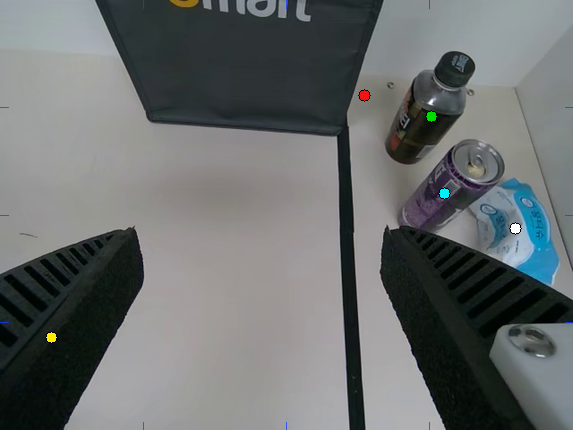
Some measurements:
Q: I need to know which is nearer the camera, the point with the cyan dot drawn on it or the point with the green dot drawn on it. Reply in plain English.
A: When the point with the cyan dot drawn on it and the point with the green dot drawn on it are compared by distance to the camera, the closer is the point with the cyan dot drawn on it.
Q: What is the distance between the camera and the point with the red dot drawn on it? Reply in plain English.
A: The point with the red dot drawn on it lies at roughly 582 millimetres from the camera.
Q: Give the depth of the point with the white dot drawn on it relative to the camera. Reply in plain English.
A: The point with the white dot drawn on it lies at roughly 426 millimetres from the camera.
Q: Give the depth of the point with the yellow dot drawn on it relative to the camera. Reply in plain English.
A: The camera's distance to the point with the yellow dot drawn on it comes out to 68 millimetres.
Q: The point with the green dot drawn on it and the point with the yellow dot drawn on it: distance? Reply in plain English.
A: A straight line from the point with the green dot drawn on it to the point with the yellow dot drawn on it would be 453 millimetres long.
